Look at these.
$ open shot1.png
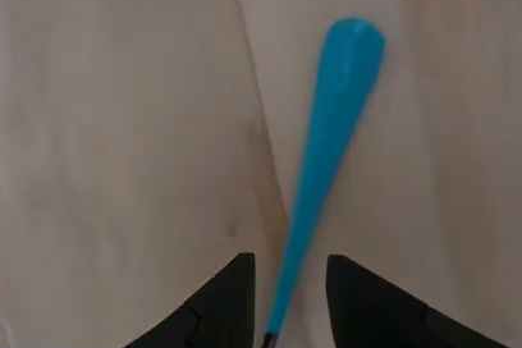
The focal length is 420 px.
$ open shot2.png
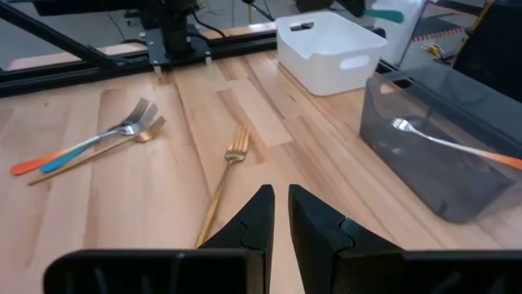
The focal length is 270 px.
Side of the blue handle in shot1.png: right.
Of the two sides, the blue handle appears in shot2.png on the left.
